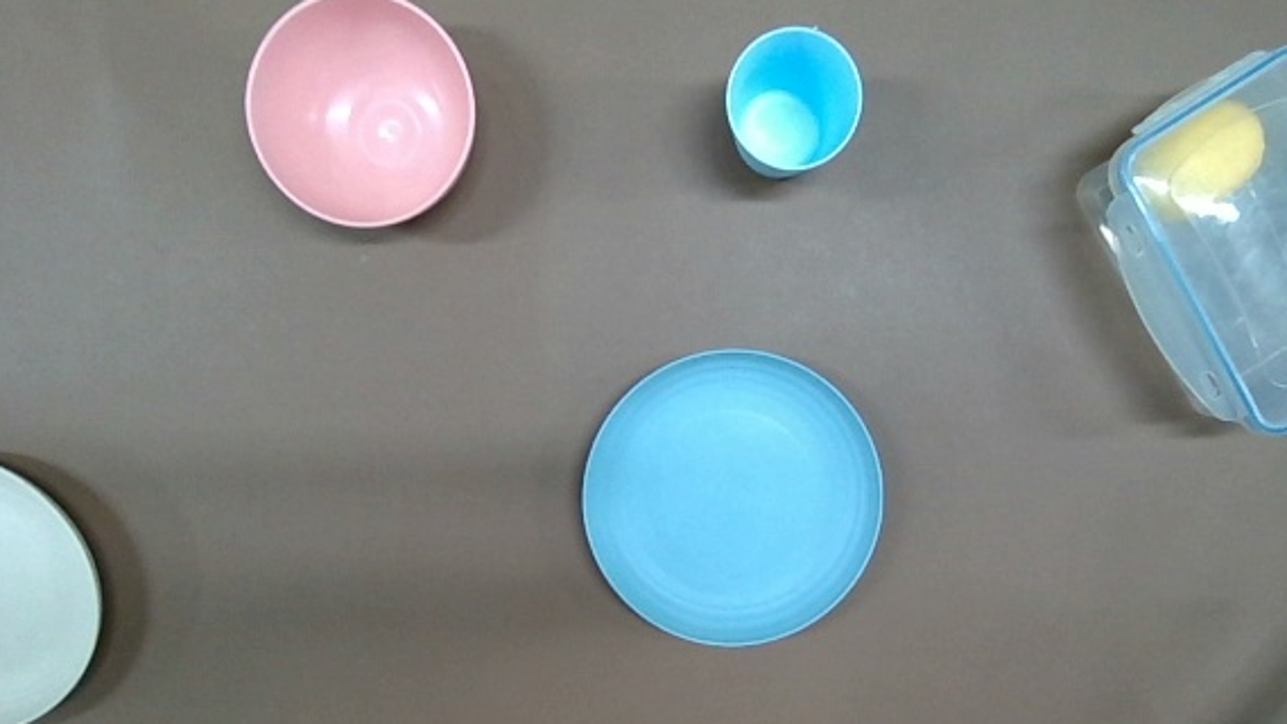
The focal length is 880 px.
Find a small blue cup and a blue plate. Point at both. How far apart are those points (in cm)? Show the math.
Small blue cup: at (797, 87), depth ~ 54.3 cm
Blue plate: at (736, 478), depth ~ 59.7 cm
Gap in the image plane ~ 24.6 cm
Depth gap = 59.7 - 54.3 = 5.4 cm
Distance = sqrt(gap in the image plane**2 + depth gap**2) = sqrt(24.6**2 + 5.4**2) = 25.2 cm
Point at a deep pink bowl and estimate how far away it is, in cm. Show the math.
Location: (358, 87)
Edges: (281, 188), (440, 28)
Apparent span = sqrt((440 - 281)**2 + (188 - 28)**2) = 226 px
Real span ~ 13.6 cm
Depth = focal length * real span / apparent span = 880 * 13.6 / 226 = 53.0 cm
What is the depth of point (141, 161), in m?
0.567
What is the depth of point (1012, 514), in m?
0.607
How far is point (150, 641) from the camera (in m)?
0.616
